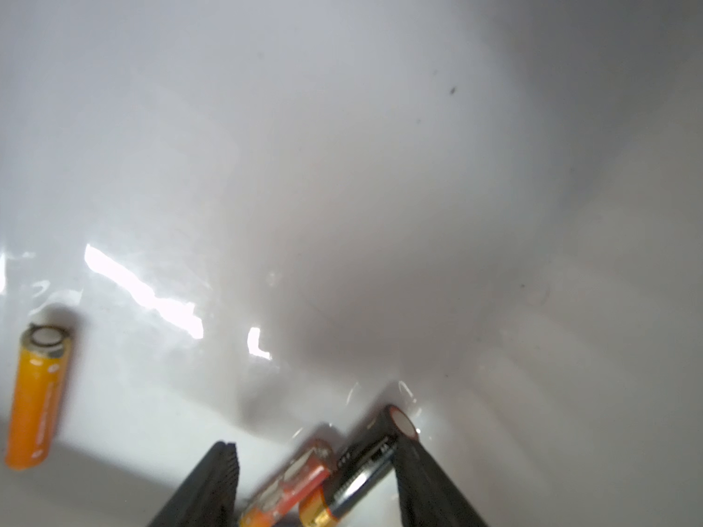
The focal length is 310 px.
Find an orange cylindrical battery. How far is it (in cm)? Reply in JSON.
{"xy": [45, 343], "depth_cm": 8.4}
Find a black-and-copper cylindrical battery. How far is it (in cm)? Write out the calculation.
Pixel: (366, 459)
Edges: (303, 526), (407, 417)
Size in the image = sqrt((407 - 303)^2 + (526 - 417)^2) = 151 px
Physical size ≈ 5.5 cm
Depth = focal length * physical size / size in the image = 310 * 5.5 / 151 = 11.3 cm
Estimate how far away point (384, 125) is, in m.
0.072
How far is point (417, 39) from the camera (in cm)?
6.6
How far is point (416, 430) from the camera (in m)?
0.110
